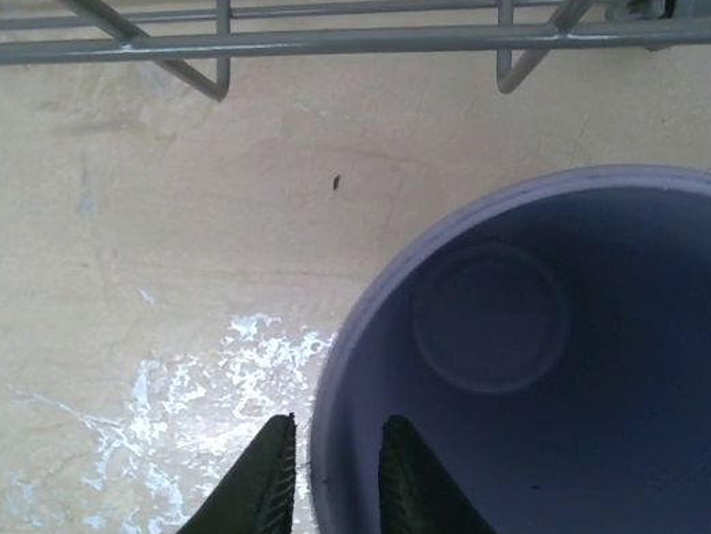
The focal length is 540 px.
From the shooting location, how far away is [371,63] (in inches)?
7.83

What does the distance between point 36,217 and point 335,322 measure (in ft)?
0.43

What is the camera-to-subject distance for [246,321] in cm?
21.1

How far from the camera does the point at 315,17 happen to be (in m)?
0.20

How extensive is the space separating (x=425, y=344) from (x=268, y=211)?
0.258ft

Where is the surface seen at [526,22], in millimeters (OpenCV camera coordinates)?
(61, -88, 193)

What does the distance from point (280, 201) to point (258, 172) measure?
0.046 ft

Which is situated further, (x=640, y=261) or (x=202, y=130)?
(x=202, y=130)

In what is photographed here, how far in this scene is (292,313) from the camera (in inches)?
8.23

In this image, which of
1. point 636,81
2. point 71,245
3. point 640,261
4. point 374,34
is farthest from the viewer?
point 71,245

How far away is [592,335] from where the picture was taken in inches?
7.07

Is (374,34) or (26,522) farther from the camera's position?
(26,522)

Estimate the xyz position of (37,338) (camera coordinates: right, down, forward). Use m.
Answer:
(-0.134, 0.030, 0.220)

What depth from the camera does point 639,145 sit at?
7.61 inches

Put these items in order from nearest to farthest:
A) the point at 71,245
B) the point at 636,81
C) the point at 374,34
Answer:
the point at 374,34, the point at 636,81, the point at 71,245

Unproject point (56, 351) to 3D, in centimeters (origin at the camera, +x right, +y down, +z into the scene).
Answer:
(-12.5, 3.5, 22.0)

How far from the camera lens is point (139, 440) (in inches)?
8.63

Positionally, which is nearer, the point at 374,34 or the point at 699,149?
the point at 374,34

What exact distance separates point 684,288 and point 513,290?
0.255 ft

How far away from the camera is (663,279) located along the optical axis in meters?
0.13

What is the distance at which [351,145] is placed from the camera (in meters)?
0.20

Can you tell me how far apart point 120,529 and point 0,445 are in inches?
2.51

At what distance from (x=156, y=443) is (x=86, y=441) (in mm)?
31
